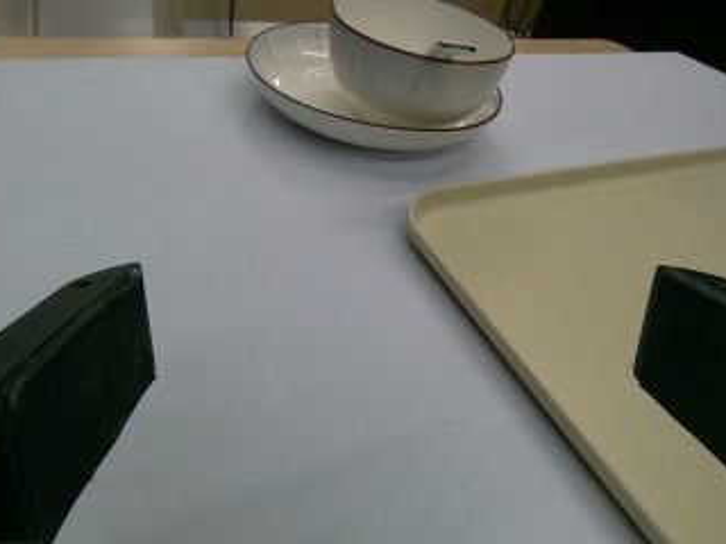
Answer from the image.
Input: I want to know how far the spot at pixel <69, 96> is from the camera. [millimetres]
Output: 312 mm, roughly.
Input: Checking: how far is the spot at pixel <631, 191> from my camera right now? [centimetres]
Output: Roughly 34.0 cm.
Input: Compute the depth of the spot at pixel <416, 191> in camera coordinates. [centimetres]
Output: 29.7 cm from the camera.
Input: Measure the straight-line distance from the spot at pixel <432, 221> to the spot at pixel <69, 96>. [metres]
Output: My estimate is 0.249 m.
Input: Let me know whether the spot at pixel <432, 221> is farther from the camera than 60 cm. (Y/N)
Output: N.
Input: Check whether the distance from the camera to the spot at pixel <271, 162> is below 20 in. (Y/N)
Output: Y.
